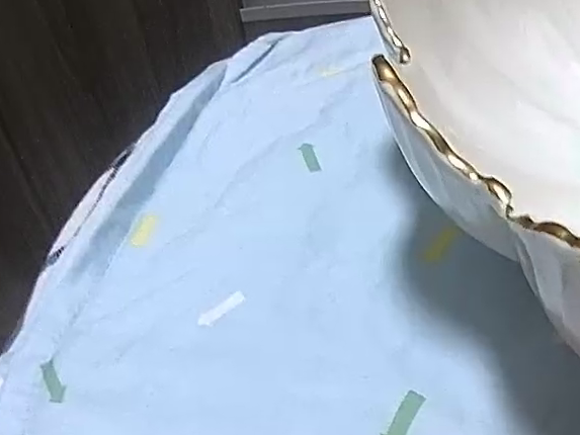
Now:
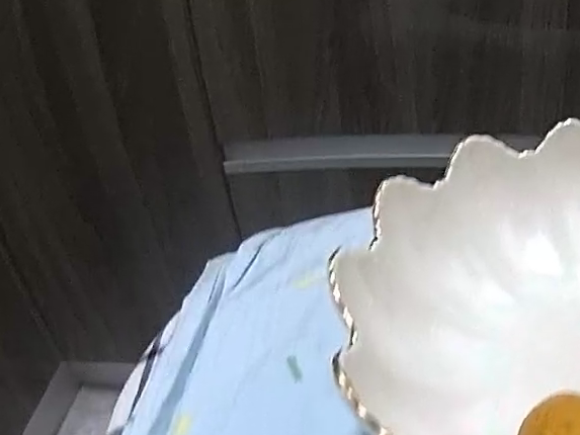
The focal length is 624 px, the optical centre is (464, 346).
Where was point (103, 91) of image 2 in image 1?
out of view
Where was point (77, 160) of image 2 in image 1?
[77, 20]
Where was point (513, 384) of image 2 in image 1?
out of view
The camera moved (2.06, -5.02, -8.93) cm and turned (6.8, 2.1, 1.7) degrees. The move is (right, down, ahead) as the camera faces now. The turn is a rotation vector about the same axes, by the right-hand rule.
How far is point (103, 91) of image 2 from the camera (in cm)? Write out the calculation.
In image 1: out of view, so can't triangulate
Estimated depth: about 54.2 cm
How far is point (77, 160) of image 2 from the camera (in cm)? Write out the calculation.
In image 1: (77, 20)
Lens distortion: too large to triangulate
Estimated depth: about 60.0 cm
